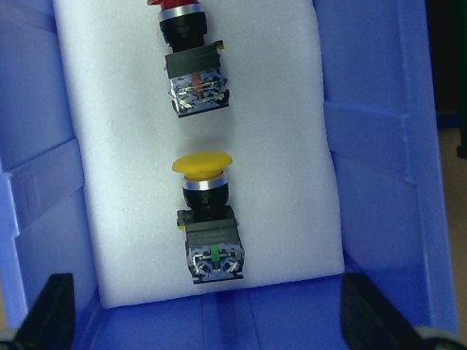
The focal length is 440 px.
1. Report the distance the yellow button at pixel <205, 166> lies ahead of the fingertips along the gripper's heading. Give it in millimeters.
114 millimeters
